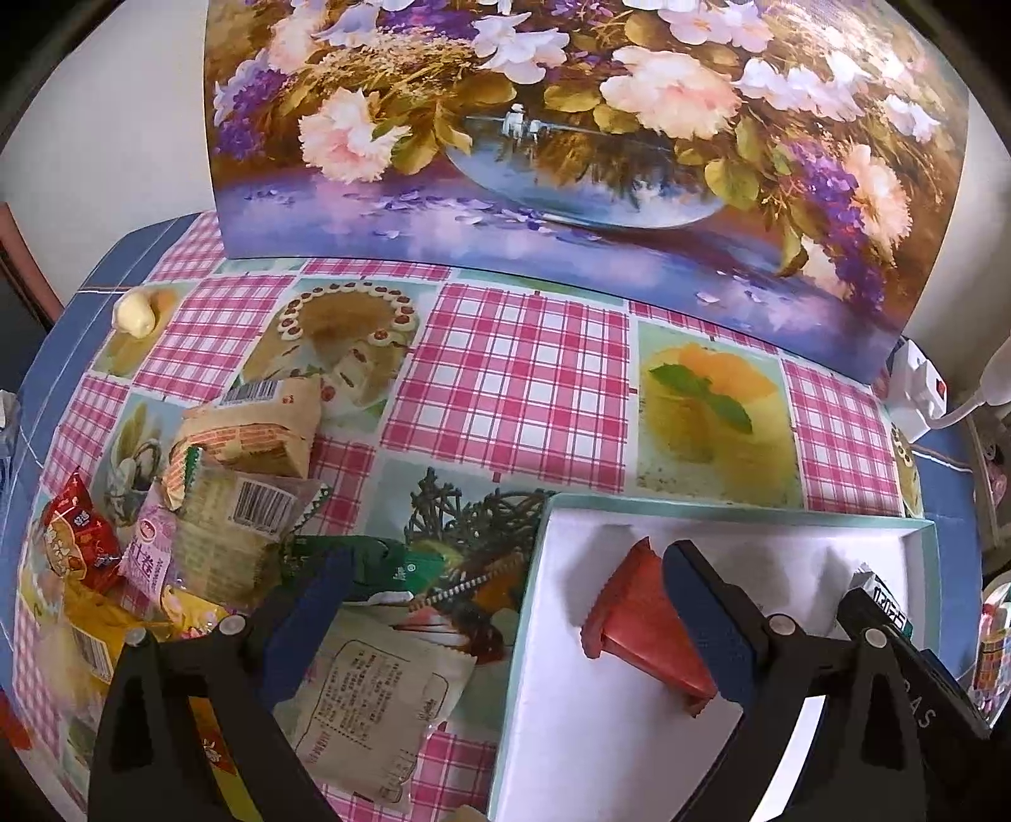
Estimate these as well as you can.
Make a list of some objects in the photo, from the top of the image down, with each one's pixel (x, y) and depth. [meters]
beige snack packet: [264, 427], 0.148 m
clear plastic food packet: [231, 526], 0.109 m
green snack packet: [382, 565], 0.122 m
red snack packet: [633, 619], 0.128 m
beige snack packet: [371, 695], 0.120 m

